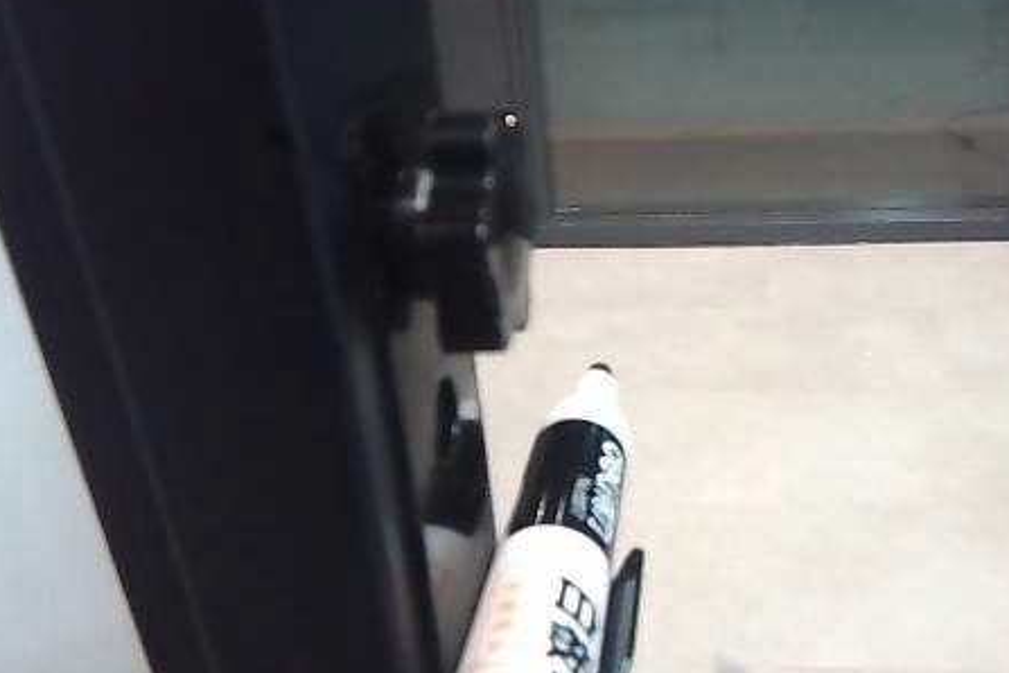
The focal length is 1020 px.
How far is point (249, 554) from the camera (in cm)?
9.4
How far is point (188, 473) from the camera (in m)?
0.090
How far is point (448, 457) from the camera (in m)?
0.108
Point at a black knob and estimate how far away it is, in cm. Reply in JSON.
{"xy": [457, 224], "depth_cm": 8.6}
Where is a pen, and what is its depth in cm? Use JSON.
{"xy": [538, 662], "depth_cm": 10.5}
